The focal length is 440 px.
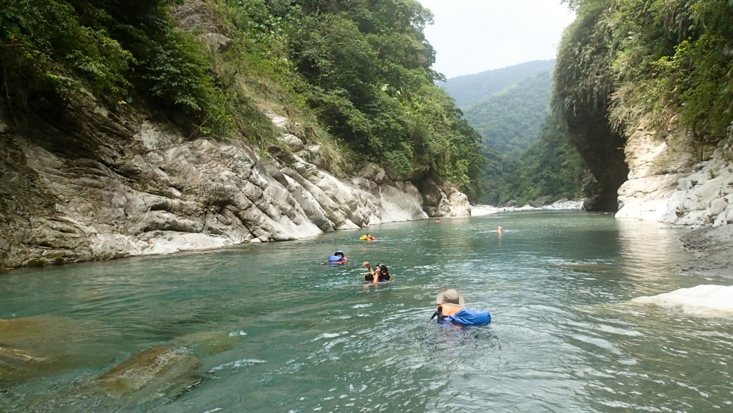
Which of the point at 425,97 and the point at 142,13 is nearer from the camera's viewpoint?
the point at 142,13

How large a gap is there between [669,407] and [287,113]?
22.5 metres

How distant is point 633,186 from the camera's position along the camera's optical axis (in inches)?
1021

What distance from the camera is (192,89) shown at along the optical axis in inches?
580

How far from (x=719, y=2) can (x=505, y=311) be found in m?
12.9

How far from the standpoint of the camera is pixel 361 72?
30109 millimetres

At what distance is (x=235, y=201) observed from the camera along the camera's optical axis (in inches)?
570

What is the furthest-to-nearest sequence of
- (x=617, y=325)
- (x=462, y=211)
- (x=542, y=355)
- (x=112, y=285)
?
(x=462, y=211)
(x=112, y=285)
(x=617, y=325)
(x=542, y=355)

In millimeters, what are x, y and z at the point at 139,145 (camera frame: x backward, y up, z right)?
(-13359, 1872, -6953)

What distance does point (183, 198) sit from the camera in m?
13.4

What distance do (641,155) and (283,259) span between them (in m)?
23.6

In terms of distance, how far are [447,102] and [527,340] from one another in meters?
42.9

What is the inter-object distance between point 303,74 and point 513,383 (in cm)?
2736

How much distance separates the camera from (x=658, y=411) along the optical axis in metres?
3.05

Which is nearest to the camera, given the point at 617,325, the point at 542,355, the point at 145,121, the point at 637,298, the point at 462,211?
the point at 542,355

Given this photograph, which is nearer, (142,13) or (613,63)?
(142,13)

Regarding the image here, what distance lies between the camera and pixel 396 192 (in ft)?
108

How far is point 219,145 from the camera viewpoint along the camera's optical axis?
50.5ft

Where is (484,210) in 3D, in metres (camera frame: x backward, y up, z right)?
(-54.78, -0.49, 14.77)

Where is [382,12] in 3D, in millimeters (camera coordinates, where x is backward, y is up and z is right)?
(-40688, 18042, 1501)

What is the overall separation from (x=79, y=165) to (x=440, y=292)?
10.5m

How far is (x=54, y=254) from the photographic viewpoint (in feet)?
32.5

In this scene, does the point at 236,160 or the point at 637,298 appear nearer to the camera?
the point at 637,298
